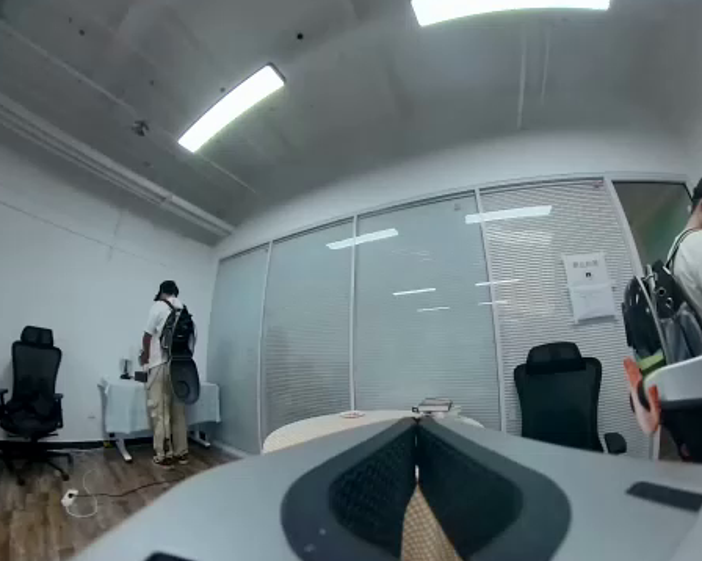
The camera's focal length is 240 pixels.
**distance from camera to point (602, 448)?**
0.6 m

**I need to know: is point (431, 348) nearer the camera than point (351, 138) is? Yes or no?**
yes

**How far back from the lens is point (190, 307)?**
2.9 m

**How far into the scene is point (422, 115), counting from the camera?**
2.2 m

